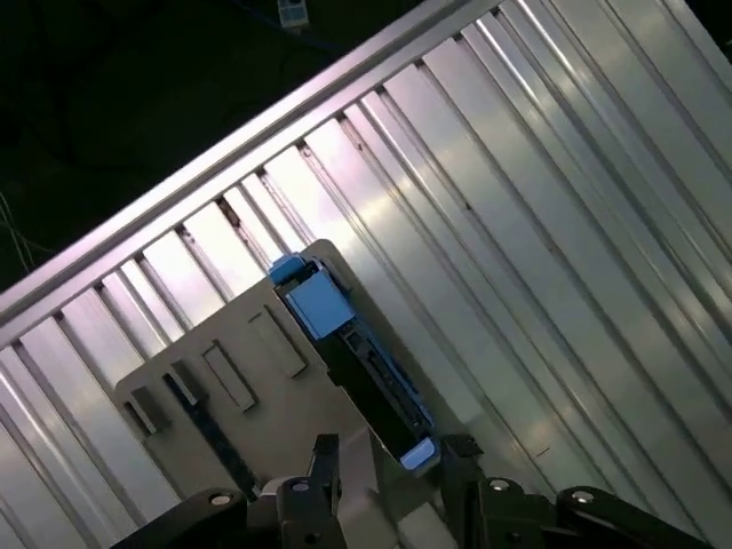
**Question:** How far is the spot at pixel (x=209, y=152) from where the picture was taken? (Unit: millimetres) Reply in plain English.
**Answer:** The distance from the camera to the spot at pixel (x=209, y=152) is 369 millimetres.

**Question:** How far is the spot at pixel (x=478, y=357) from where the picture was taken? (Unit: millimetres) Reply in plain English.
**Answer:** The distance from the camera to the spot at pixel (x=478, y=357) is 369 millimetres.

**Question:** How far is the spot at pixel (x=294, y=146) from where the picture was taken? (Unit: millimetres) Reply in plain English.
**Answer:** The distance from the camera to the spot at pixel (x=294, y=146) is 371 millimetres.

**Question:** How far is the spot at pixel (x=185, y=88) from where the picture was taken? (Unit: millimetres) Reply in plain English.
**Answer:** The distance from the camera to the spot at pixel (x=185, y=88) is 1212 millimetres.

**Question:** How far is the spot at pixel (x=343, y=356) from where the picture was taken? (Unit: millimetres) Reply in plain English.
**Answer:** The distance from the camera to the spot at pixel (x=343, y=356) is 211 millimetres.

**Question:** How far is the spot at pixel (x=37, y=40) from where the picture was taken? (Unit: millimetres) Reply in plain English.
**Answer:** The distance from the camera to the spot at pixel (x=37, y=40) is 1207 millimetres.

